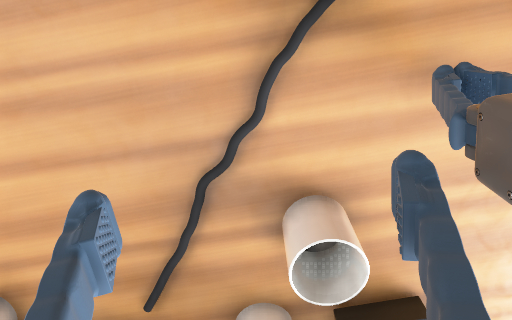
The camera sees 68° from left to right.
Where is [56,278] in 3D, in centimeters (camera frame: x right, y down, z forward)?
(-6.3, 3.8, 12.1)

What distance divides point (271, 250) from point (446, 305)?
0.334 meters

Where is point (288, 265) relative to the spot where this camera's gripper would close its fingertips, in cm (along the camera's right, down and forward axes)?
(3.1, 7.4, 15.9)

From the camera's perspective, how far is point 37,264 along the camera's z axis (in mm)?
422

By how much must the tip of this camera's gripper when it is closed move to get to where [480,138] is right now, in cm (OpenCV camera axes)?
(11.5, -2.9, 1.6)

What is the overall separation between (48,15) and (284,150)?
0.243 meters

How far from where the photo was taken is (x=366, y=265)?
1.073 ft

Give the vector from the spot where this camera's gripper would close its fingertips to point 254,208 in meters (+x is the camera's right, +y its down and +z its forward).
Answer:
(0.001, 0.032, 0.223)

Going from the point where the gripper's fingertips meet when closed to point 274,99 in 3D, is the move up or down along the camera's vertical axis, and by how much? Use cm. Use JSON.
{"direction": "up", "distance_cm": 7.5}

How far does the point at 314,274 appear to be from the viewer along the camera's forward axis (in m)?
0.379

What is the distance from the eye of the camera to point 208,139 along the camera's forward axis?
1.219ft

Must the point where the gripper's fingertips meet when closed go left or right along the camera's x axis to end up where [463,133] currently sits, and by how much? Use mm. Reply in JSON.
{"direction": "right", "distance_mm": 117}

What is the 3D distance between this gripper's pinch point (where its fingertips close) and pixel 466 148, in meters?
0.128

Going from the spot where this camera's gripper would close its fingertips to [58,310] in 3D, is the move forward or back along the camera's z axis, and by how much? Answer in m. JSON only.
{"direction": "back", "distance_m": 0.068}

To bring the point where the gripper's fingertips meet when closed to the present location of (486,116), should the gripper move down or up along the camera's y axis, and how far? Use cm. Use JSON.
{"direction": "up", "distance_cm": 4.0}

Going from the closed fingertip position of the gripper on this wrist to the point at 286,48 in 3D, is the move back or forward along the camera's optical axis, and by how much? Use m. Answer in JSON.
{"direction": "forward", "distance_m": 0.154}

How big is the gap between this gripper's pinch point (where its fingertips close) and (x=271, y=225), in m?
0.237

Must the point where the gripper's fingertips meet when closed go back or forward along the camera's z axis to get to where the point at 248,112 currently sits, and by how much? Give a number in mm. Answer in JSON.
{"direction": "forward", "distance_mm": 186}

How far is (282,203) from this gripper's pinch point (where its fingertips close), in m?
0.225

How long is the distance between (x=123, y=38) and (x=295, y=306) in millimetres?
341
